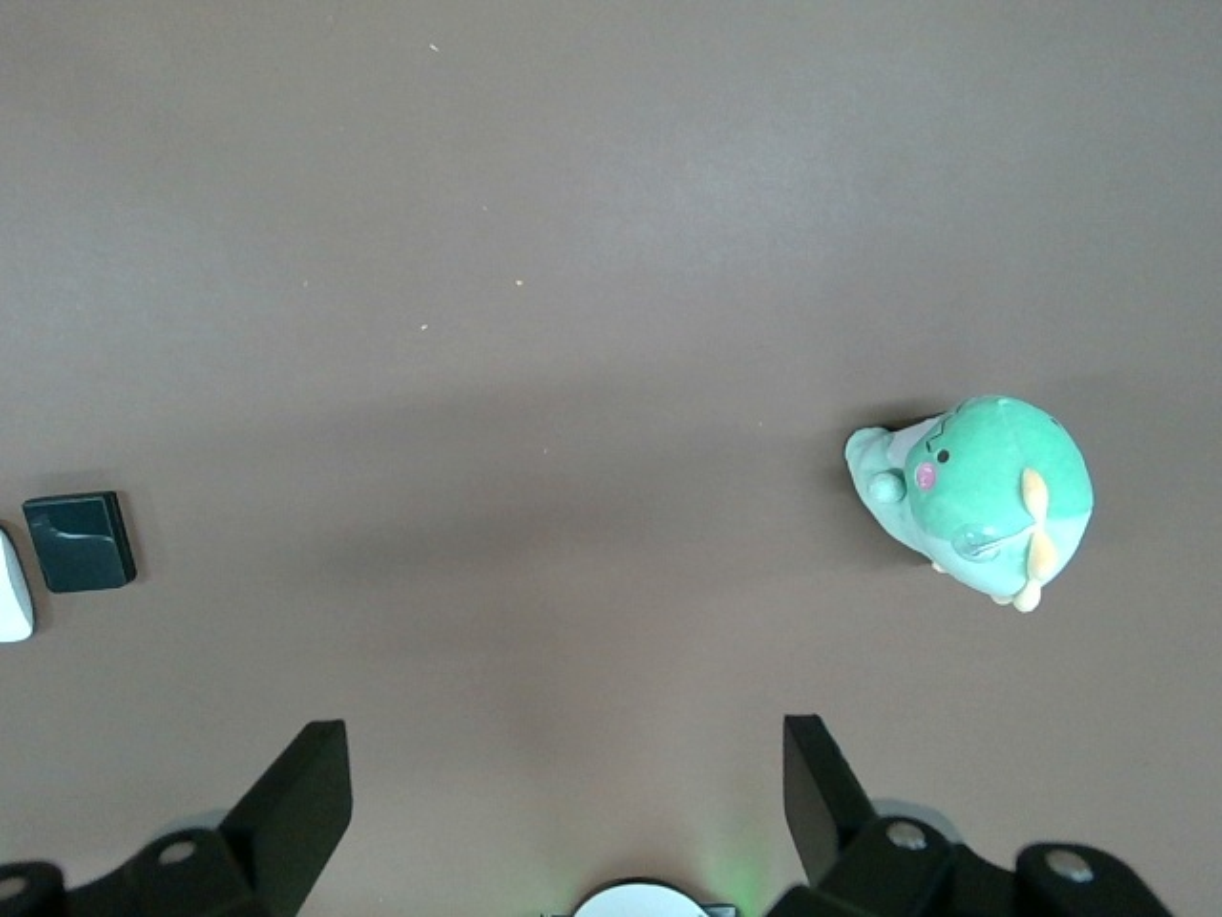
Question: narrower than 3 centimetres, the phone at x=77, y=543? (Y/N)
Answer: N.

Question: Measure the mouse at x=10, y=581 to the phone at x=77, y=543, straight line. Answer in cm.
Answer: 6.8

